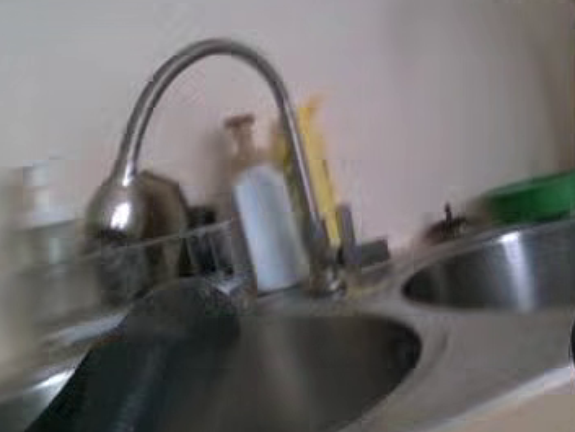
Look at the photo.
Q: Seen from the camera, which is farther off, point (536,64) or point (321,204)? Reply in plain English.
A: Point (536,64) is farther.
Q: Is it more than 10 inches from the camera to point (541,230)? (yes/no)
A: Yes.
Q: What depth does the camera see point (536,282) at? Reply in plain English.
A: Roughly 27.5 inches from the viewpoint.
